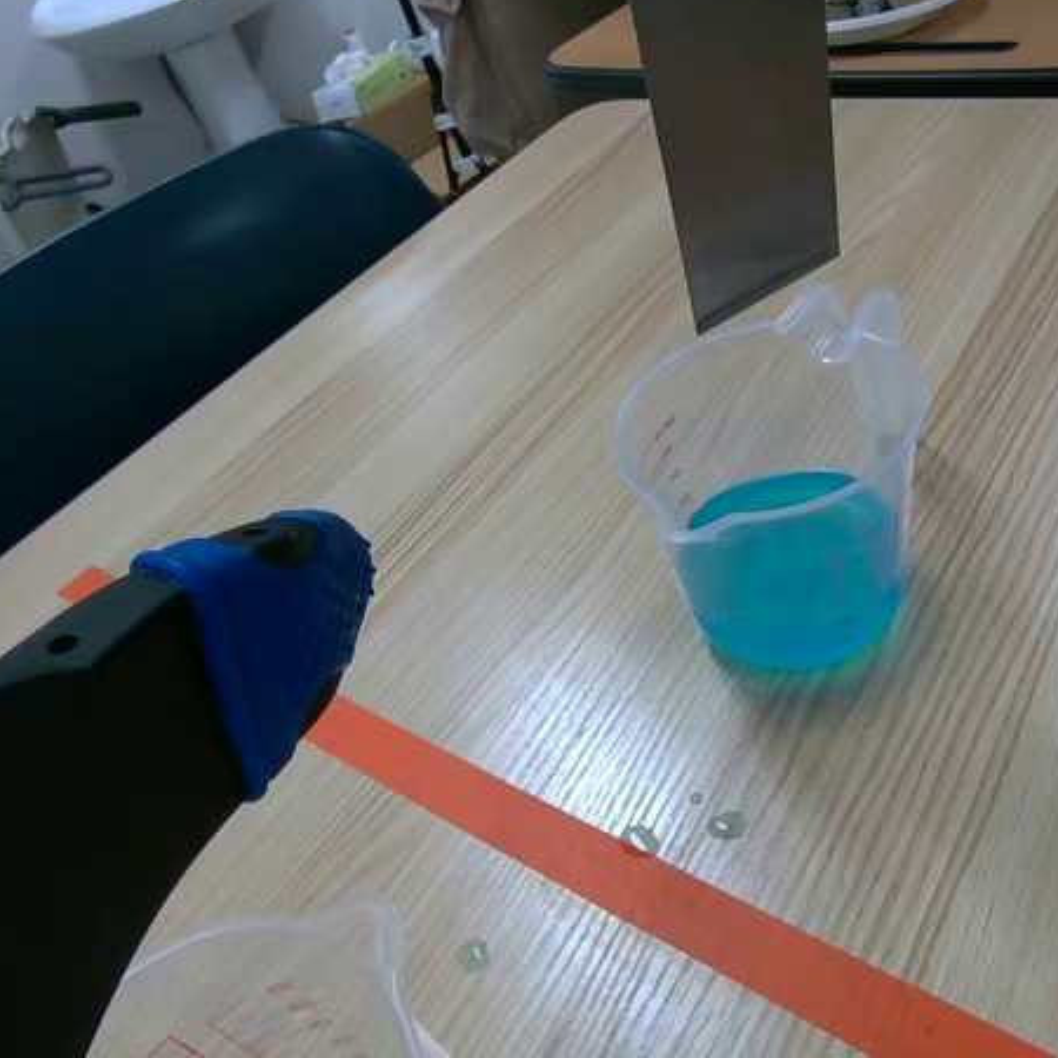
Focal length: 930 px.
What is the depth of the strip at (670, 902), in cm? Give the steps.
Real size ≈ 1.9 cm
Endpoints: (654, 935), (686, 872)
Apparent size = √((686 − 654)² + (935 − 872)²) = 71 px
Distance from the camera = focal length × real size / apparent size = 930 × 1.9 / 71 = 24.9 cm
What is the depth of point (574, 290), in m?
0.532
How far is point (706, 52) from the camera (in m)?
0.184
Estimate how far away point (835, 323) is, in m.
0.309
